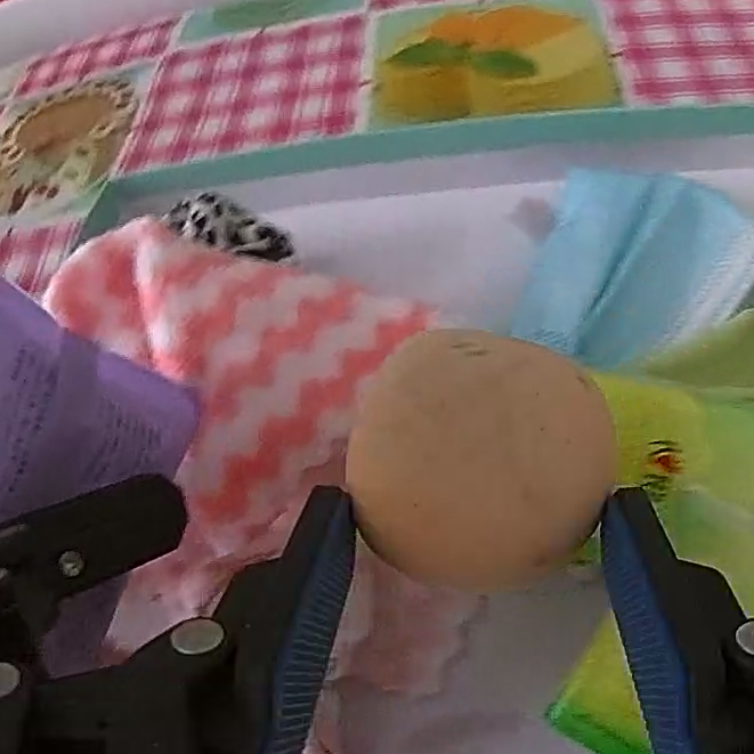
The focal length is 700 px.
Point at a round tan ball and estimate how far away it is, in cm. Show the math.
Position in the image: (479, 475)
Endpoints: (352, 431), (606, 495)
Size in pixels = sqrt((606 - 352)**2 + (495 - 431)**2) = 262 px
True size ~ 4.5 cm
Distance = focal length * true size / size in pixels = 700 * 4.5 / 262 = 12.0 cm
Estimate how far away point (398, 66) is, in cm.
32.0
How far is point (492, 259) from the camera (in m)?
0.245
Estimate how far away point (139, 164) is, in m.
0.309
